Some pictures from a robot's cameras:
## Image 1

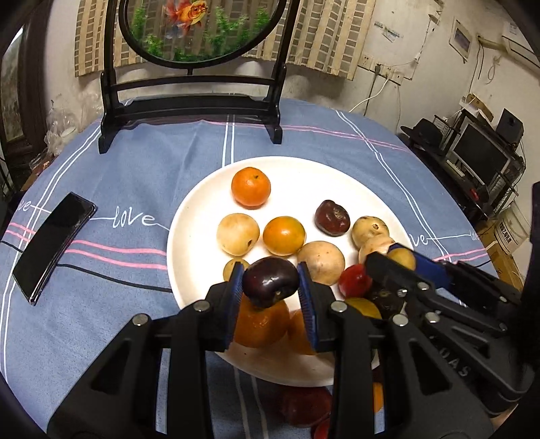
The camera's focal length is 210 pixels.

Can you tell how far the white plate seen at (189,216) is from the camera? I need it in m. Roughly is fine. 0.18
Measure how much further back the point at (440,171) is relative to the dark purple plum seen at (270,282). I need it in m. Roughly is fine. 0.72
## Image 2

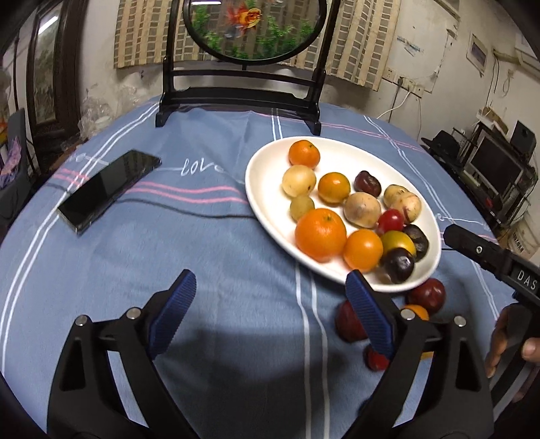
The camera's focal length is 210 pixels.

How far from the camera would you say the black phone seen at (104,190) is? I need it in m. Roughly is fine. 0.19
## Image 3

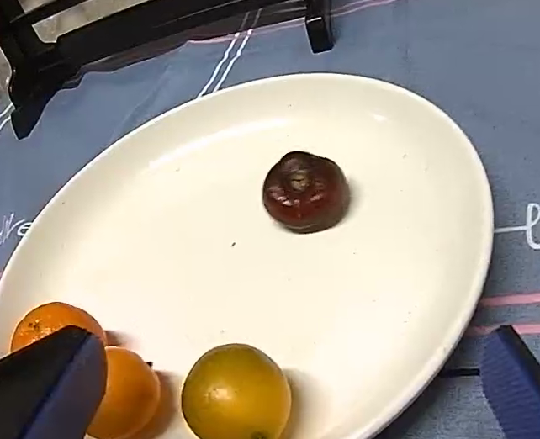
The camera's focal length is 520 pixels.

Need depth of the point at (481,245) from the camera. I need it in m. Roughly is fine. 0.17
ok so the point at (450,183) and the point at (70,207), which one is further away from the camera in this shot point at (70,207)
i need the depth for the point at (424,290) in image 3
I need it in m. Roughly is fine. 0.20
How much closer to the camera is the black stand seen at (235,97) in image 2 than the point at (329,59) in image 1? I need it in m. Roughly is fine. 0.31
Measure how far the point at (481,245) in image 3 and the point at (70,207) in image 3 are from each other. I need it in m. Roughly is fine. 0.24
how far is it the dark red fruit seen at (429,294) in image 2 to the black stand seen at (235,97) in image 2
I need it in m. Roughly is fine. 0.48
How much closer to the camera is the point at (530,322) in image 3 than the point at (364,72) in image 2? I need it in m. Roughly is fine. 0.60
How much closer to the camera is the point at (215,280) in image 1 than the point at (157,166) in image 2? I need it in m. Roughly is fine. 0.08
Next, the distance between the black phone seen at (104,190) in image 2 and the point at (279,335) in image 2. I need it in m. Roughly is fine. 0.25
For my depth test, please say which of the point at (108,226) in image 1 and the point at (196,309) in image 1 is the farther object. point at (108,226) in image 1
